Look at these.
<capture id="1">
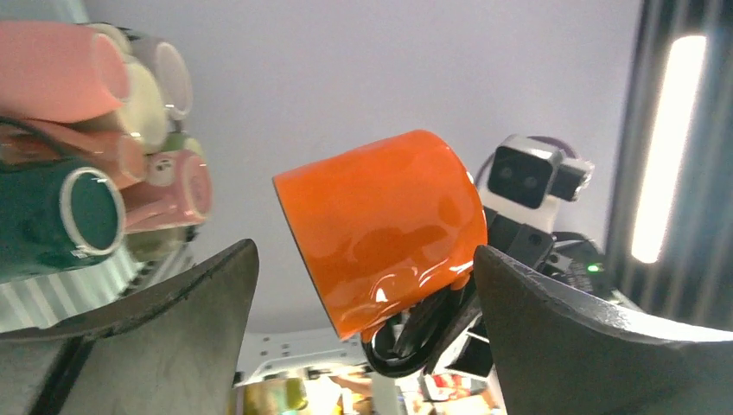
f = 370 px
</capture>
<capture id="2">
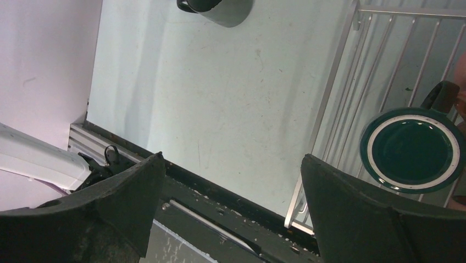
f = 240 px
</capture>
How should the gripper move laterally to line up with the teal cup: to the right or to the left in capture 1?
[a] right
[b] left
[b]
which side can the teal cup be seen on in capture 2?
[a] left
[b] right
[b]
